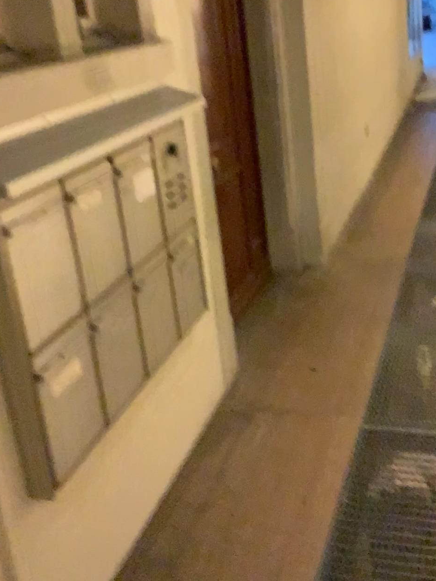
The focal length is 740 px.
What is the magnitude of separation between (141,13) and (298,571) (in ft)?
6.62

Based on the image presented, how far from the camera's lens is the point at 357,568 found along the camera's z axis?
2.45 metres

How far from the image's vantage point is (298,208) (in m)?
4.75

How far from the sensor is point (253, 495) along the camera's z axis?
2.84 meters

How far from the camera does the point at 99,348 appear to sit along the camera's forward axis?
7.29 ft

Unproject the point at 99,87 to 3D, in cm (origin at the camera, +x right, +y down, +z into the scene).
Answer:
(-37, -64, 232)

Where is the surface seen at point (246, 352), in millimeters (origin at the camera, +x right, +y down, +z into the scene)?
(148, 322, 3922)

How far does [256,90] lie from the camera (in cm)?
456

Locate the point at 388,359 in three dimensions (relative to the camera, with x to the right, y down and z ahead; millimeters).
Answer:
(850, 339, 3706)

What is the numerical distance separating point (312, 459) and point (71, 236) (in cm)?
149

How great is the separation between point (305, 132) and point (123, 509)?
2880 mm

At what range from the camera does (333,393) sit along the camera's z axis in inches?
136

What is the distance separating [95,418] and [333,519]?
3.23ft

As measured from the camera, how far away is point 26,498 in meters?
2.02

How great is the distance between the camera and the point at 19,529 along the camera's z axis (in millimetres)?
2064

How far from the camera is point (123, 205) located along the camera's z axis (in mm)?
2326

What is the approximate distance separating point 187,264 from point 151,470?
773mm

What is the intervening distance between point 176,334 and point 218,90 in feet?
5.87
